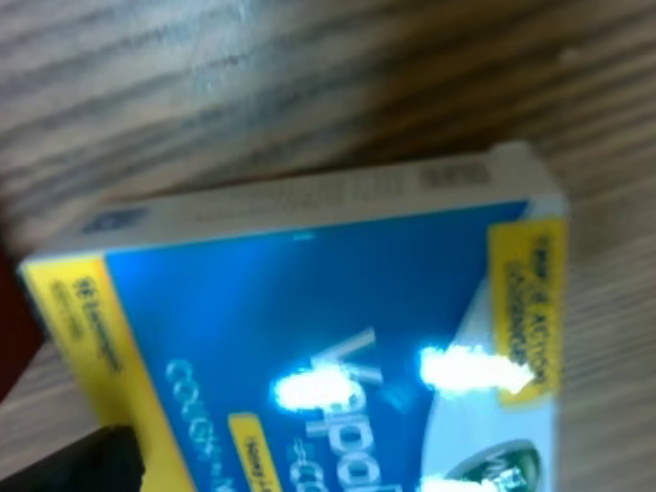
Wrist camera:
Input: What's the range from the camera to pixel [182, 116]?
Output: It's about 10.3 cm away.
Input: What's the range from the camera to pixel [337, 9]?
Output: It's about 9.4 cm away.
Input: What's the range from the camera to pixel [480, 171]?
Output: It's about 9.2 cm away.
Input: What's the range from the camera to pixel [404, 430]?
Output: It's about 9.7 cm away.
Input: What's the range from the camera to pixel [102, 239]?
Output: It's about 9.3 cm away.
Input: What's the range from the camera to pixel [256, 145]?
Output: It's about 10.5 cm away.
